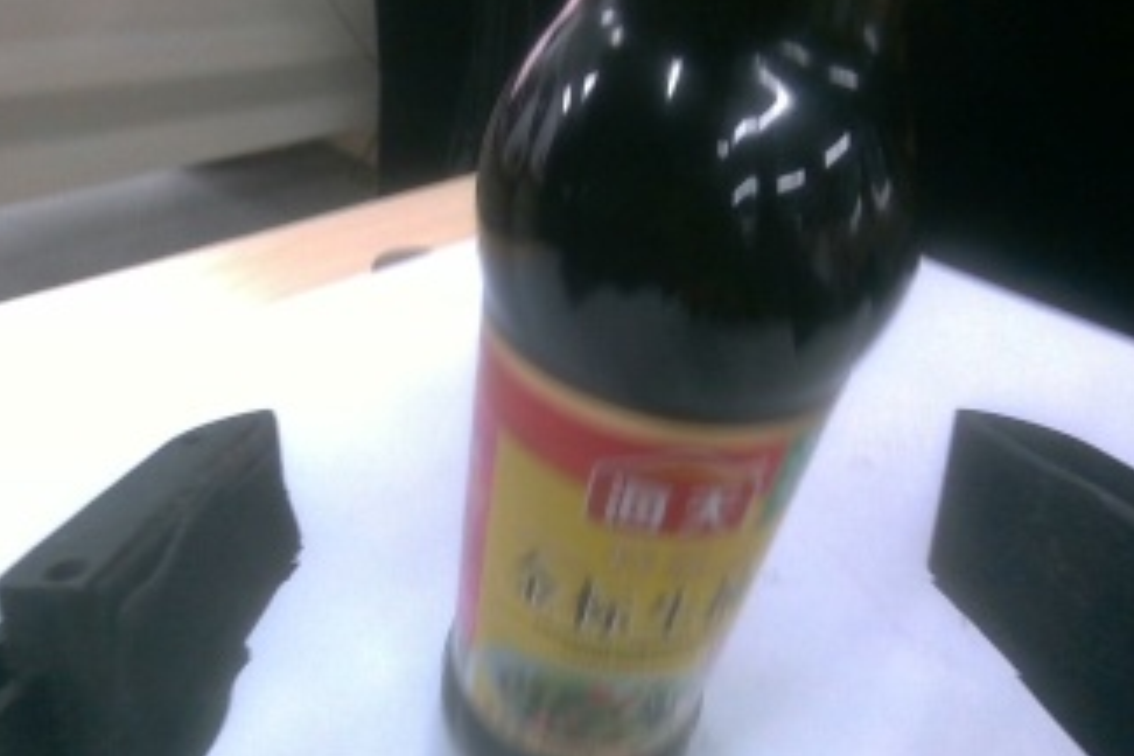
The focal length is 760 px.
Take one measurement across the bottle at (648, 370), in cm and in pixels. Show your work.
True size ≈ 5.6 cm
Opposite edges: (479, 359), (843, 383)
Size in the image = sqrt((843 - 479)^2 + (383 - 359)^2) = 365 px
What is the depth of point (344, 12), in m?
1.653
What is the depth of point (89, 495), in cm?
24.8
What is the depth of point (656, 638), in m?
0.136
